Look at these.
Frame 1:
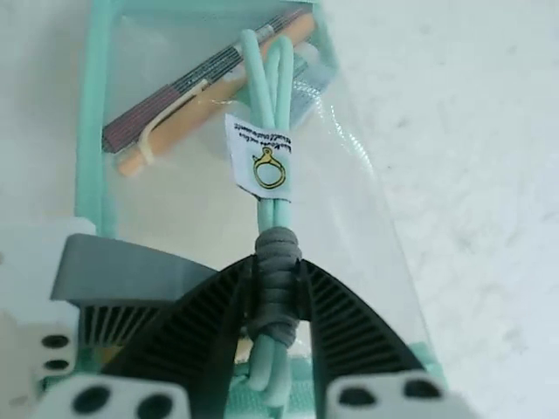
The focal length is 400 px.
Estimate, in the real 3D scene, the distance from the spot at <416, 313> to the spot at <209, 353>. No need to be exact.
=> 24cm
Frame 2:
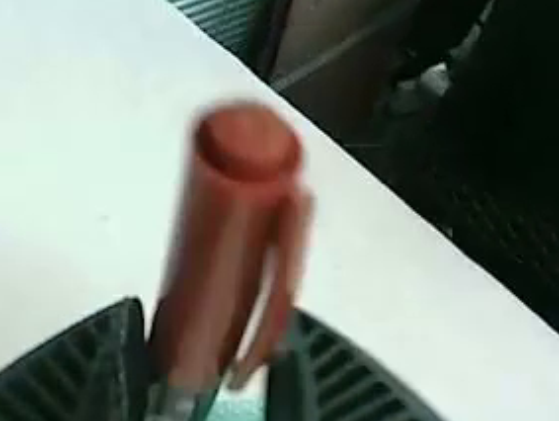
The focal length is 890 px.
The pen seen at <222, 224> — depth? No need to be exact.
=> 11cm
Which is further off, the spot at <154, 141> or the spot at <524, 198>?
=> the spot at <524, 198>
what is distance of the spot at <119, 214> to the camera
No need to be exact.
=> 48cm
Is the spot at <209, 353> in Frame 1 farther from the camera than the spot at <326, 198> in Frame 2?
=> nope
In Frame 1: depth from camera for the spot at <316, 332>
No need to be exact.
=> 10cm
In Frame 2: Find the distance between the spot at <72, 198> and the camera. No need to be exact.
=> 47cm
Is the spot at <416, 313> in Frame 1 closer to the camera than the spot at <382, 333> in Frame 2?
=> yep
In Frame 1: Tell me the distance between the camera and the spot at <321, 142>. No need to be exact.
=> 26cm
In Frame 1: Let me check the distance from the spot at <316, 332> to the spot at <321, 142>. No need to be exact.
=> 18cm
